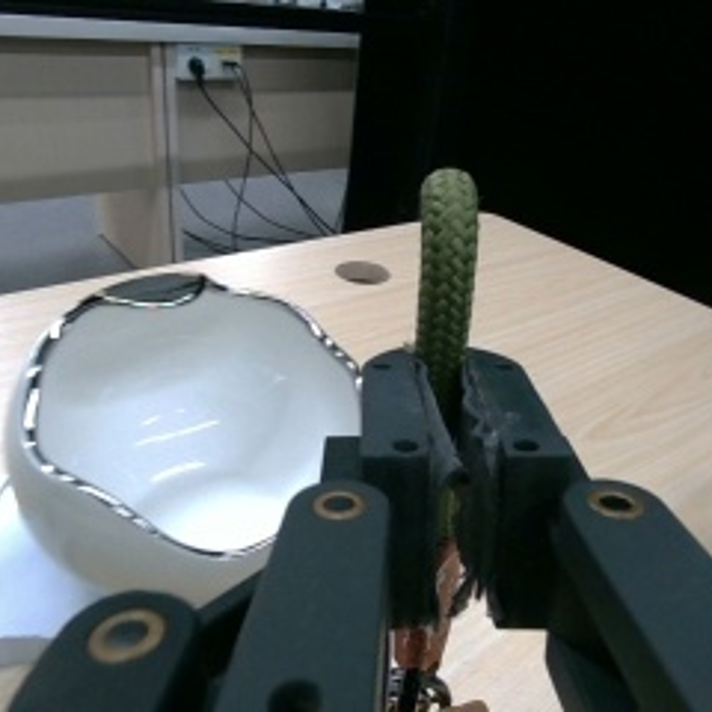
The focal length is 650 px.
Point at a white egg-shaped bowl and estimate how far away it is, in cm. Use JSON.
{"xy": [188, 393], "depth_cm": 29.2}
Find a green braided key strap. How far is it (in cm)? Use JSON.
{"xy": [449, 191], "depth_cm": 10.2}
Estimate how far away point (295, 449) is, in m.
0.308
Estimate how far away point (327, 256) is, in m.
0.613
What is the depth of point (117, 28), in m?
1.341
